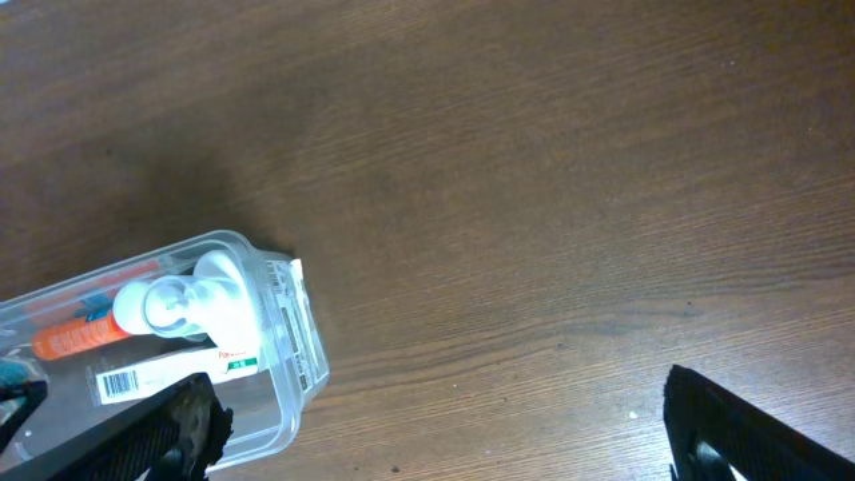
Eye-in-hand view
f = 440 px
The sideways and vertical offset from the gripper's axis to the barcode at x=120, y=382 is 216 millimetres to the left and 148 millimetres down.
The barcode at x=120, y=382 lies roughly 307 millimetres from the fingertips.
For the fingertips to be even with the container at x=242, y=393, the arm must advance 195 millimetres.
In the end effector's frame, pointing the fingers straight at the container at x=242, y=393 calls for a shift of 149 millimetres to the left and 189 millimetres down.
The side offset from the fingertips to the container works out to 149 millimetres to the left.
